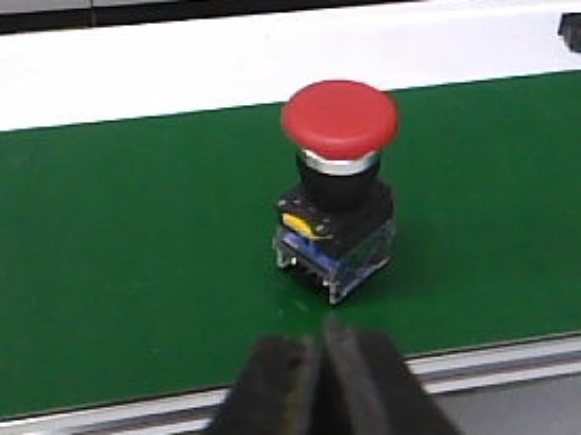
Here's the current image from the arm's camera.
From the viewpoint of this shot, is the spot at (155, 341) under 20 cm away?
no

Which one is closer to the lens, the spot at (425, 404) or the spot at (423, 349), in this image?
spot at (425, 404)

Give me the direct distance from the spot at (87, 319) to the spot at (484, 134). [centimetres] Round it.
19

